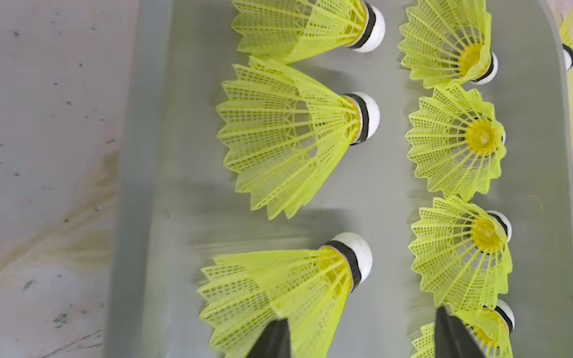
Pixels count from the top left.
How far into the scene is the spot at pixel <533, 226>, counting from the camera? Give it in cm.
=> 24.0 centimeters
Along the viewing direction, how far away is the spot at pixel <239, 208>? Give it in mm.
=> 191 millimeters
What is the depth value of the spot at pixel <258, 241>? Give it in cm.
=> 19.5 centimeters
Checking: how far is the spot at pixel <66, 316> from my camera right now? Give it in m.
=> 0.168 meters
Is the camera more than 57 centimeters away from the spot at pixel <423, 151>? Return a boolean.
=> false
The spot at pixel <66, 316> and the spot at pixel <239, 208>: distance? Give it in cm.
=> 7.1 centimeters
